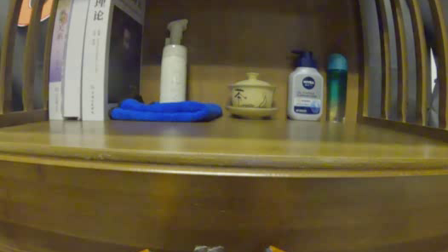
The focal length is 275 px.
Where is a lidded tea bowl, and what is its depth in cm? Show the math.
Pixel: (252, 93)
Edges: (230, 96), (273, 96)
Apparent size = 273 - 230 = 43 px
Real size: about 6.8 cm
Distance = focal length * real size / apparent size = 275 * 6.8 / 43 = 43.5 cm
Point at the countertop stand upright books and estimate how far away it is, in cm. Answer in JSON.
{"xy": [98, 47], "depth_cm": 32.7}
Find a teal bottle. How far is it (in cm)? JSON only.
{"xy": [336, 75], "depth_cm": 44.9}
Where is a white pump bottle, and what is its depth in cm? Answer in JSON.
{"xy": [174, 63], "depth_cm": 43.4}
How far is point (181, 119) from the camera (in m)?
0.348
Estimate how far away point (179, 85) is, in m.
0.444
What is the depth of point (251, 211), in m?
0.143
